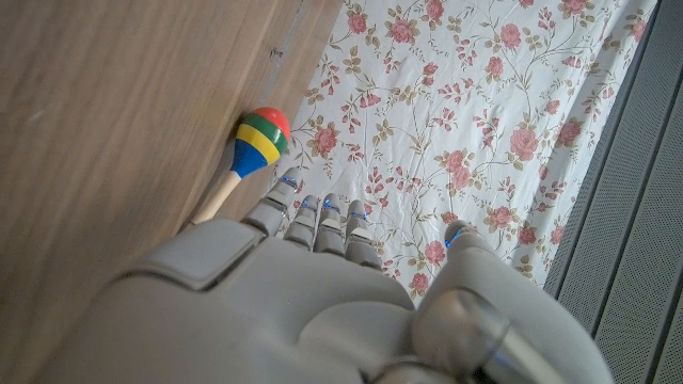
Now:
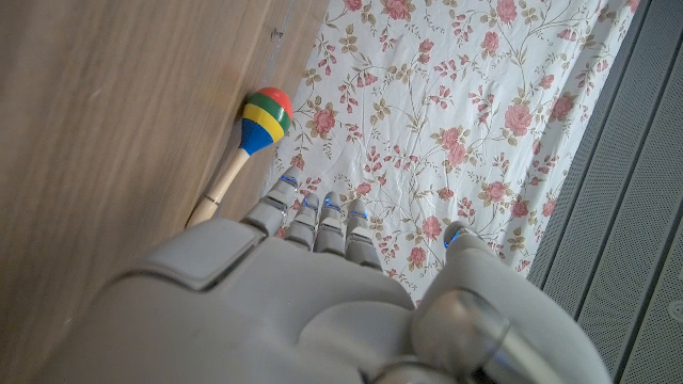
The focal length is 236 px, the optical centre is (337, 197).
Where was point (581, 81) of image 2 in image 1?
[587, 107]
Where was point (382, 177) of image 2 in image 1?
[384, 199]
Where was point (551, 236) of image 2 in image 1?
[559, 263]
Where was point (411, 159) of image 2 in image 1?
[414, 181]
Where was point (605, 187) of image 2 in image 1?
[613, 213]
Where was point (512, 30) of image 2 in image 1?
[517, 56]
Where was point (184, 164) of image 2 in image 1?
[164, 190]
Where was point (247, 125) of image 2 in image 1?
[239, 146]
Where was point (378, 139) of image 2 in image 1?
[380, 160]
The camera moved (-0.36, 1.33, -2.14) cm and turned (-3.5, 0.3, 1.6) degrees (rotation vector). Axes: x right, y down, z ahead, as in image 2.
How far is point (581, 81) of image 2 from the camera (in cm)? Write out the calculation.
Match in image 1: (587, 107)
Lens distortion: small, but non-square pixels can throw off triangulation
Depth by eye ≈ 68.0 cm
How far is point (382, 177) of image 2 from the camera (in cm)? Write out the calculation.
Match in image 1: (384, 199)
Lens distortion: small
Without the rotation = (384, 199) rotated by (3.5, -0.3, -1.6) degrees = (383, 183)
Shift in y = 183 - 177 = 6 px, too small to triangulate
Depth by eye ≈ 63.7 cm
